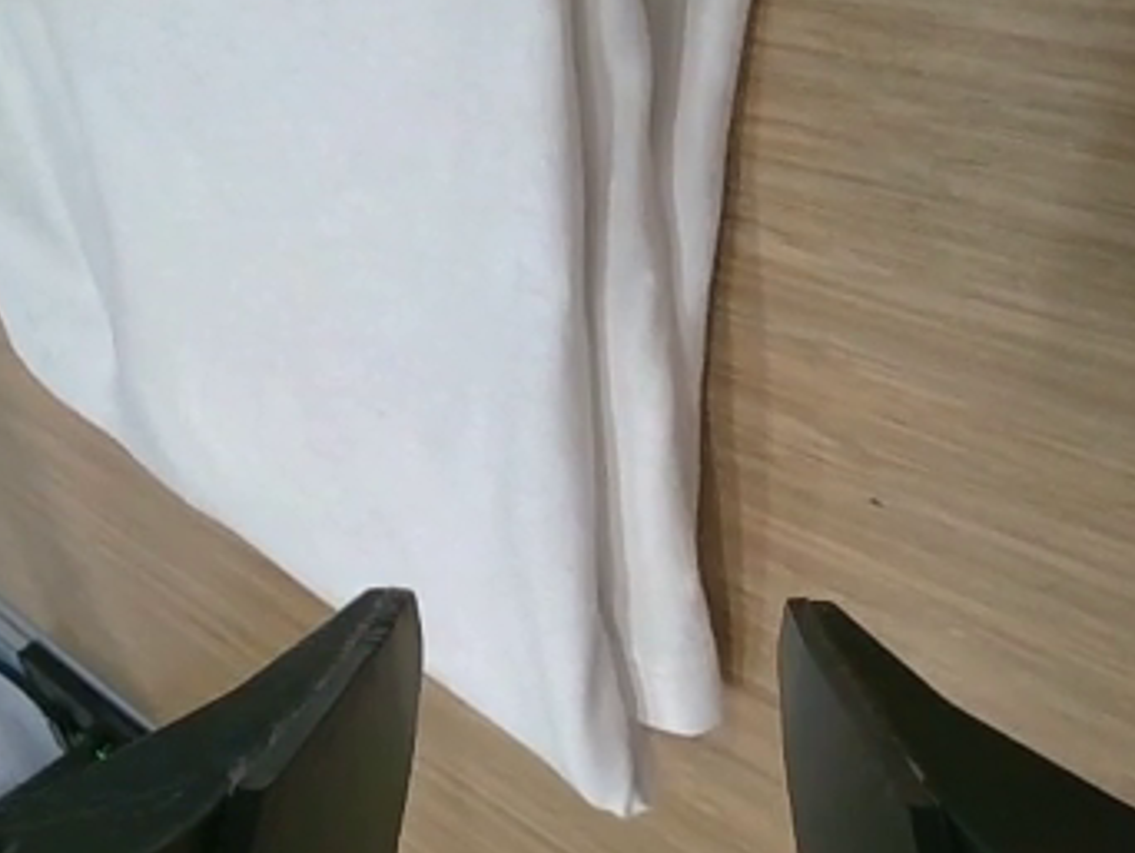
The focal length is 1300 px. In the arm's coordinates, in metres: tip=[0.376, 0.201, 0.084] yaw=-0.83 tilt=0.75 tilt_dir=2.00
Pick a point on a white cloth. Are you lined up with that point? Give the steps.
White cloth: pixel (297, 1)
Going straight down, the gripper lands at: (919, 366)
Offset right in the image: about -0.113 m
Offset up in the image: about 0.032 m
Image right, in the arm's axes = (cos(yaw), sin(yaw)) = (cos(-0.83), sin(-0.83)) = (0.675, -0.738)
Image up, in the arm's axes = (-sin(yaw), cos(yaw)) = (0.738, 0.675)
Move = offset right * image right + offset up * image up = -0.113 * (0.675, -0.738) + 0.032 * (0.738, 0.675) = (-0.053, 0.105) m
Goal = tip + move = (0.376, 0.201) + (-0.053, 0.105) = (0.323, 0.306) m
Length of the move = sqrt((-0.053)^2 + 0.105^2) = 0.118 m
Lined up (within 0.02 m)? 0.118 >= 0.02, so no
